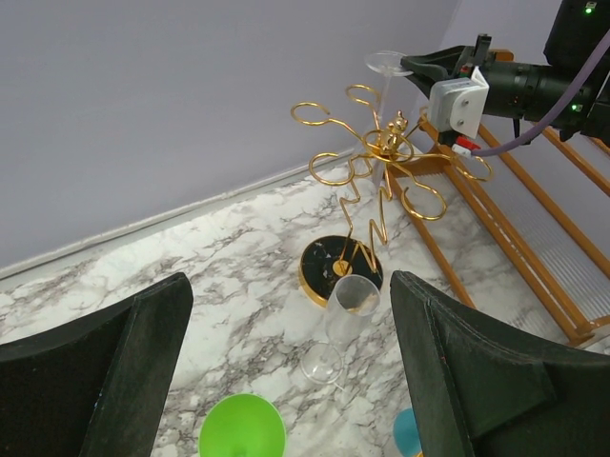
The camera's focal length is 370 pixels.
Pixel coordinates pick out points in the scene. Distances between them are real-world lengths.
distance the spot at <502, 168> to the spot at <225, 284>	612 millimetres
the spot at <517, 198> depth value	744 millimetres
camera range to the spot at <225, 284>	641 millimetres
range the spot at <164, 295> to the spot at <536, 295>	773 millimetres
depth at the spot at <257, 432>	373 millimetres
